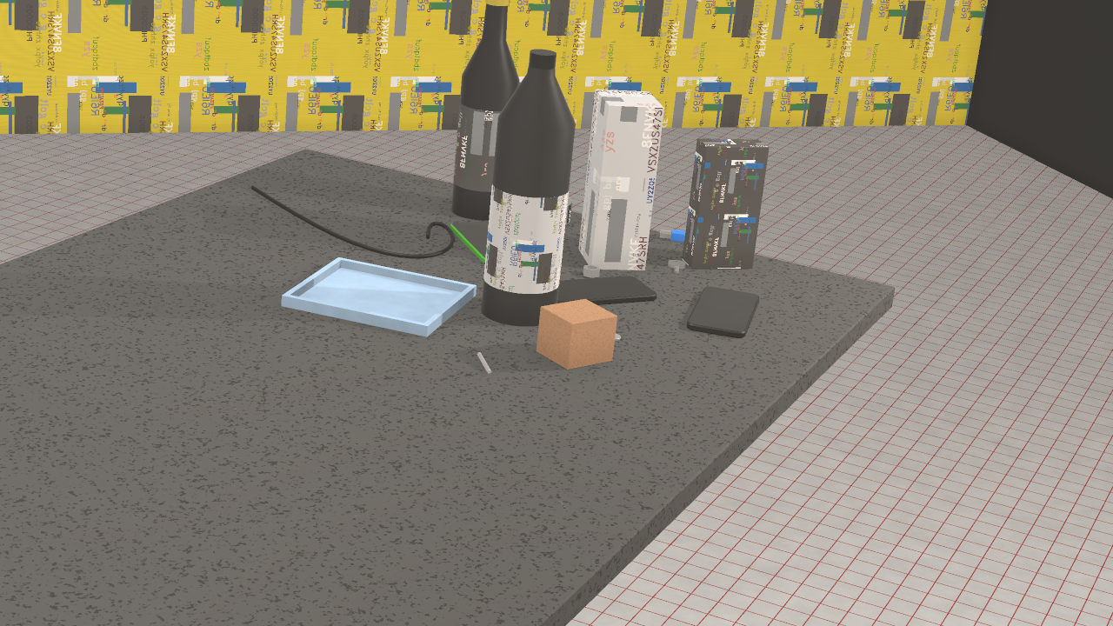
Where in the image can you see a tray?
(380,296)

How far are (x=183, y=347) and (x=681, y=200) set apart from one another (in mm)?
3548

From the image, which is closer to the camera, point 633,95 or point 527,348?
point 527,348

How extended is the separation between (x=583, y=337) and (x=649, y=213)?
359mm

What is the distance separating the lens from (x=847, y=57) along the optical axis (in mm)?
6433

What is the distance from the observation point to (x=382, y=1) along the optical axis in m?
5.775

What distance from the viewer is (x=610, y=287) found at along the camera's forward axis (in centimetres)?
237.5

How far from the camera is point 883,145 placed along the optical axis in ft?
20.780

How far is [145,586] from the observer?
1.600 meters

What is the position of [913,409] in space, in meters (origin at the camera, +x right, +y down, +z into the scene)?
(0.772, 0.210, 4.228)

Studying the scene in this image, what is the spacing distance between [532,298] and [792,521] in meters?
1.549

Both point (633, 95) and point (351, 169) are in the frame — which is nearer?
point (633, 95)

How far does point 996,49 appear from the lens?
651.8cm

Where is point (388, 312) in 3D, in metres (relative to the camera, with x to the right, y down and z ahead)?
(-0.193, -0.001, 2.236)

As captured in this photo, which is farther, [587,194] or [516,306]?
[587,194]

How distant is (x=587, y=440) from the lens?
196.1 cm

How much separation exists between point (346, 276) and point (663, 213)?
10.246 feet

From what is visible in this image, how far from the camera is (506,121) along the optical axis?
217.8cm
